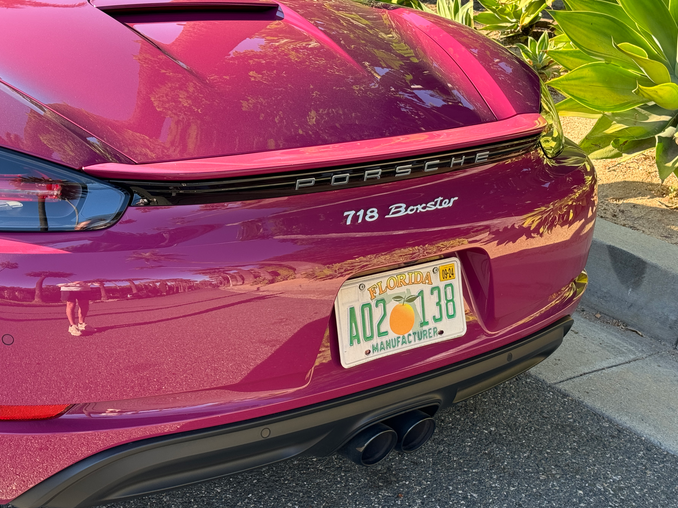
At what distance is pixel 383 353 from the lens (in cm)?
177

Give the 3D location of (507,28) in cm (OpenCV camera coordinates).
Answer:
(144, -192, 612)

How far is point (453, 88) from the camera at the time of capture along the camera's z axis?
201 centimetres

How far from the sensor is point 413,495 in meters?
2.19

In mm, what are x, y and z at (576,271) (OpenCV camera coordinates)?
(741, 56, 2240)

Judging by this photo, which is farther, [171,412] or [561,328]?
[561,328]

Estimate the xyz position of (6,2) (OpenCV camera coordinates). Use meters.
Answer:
(-0.89, -0.67, 1.93)

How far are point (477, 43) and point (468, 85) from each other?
0.33m

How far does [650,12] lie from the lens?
3435 millimetres

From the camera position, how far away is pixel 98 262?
1.45 m

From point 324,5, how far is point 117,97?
1047 millimetres

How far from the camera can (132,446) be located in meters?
1.55

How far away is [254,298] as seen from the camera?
1.54 m

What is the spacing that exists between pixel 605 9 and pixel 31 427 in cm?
332

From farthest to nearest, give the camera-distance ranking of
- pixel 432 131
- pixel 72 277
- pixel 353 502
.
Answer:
pixel 353 502 → pixel 432 131 → pixel 72 277

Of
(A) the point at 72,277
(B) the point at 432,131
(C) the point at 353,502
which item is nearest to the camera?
(A) the point at 72,277

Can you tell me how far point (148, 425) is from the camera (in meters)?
1.55

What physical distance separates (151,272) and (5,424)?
46cm

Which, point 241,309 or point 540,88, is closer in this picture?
point 241,309

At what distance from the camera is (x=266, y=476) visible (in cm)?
224

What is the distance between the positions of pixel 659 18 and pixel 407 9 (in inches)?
59.9

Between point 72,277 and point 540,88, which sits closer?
point 72,277

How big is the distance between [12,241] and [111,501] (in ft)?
2.01
